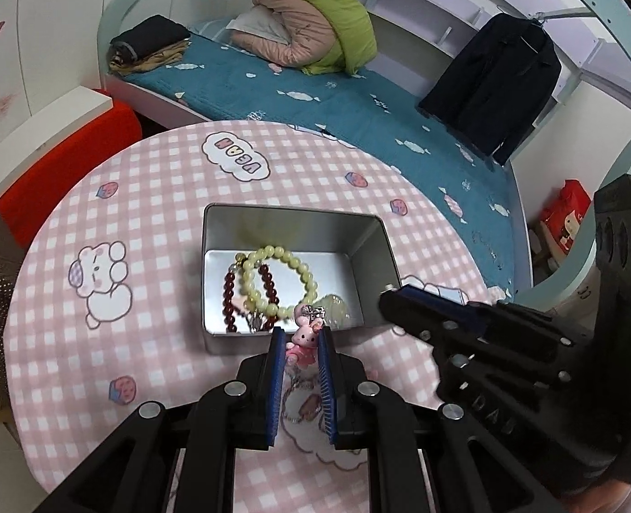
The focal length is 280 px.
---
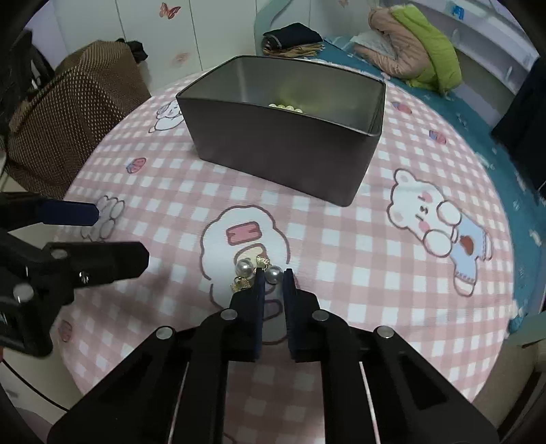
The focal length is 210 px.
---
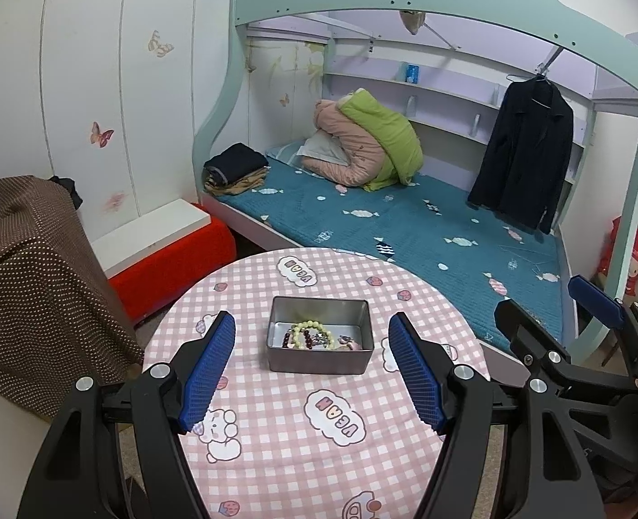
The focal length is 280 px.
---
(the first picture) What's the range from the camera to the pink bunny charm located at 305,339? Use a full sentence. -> The distance from the camera to the pink bunny charm located at 305,339 is 0.126 meters.
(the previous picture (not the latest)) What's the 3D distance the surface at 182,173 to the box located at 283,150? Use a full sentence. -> The actual distance between the surface at 182,173 and the box located at 283,150 is close to 0.100 meters.
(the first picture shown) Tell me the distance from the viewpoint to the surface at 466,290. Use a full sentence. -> In camera coordinates, the surface at 466,290 has a depth of 0.329 meters.
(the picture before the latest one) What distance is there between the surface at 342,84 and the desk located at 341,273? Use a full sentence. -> From the surface at 342,84 to the desk located at 341,273 it is 0.158 meters.
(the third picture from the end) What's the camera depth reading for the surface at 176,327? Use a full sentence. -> Measured from the camera, the surface at 176,327 is 0.198 meters away.
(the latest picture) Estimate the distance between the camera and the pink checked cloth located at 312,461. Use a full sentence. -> Looking through the camera, the pink checked cloth located at 312,461 is about 0.286 meters away.
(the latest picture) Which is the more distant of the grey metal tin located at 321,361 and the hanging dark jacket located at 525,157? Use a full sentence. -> Of the grey metal tin located at 321,361 and the hanging dark jacket located at 525,157, the more remote from the camera is the hanging dark jacket.
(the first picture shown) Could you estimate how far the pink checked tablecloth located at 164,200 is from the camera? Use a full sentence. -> Along the camera's viewing axis, the pink checked tablecloth located at 164,200 is 0.248 meters out.
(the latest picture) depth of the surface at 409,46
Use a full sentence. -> The surface at 409,46 sits 1.397 meters from the camera.
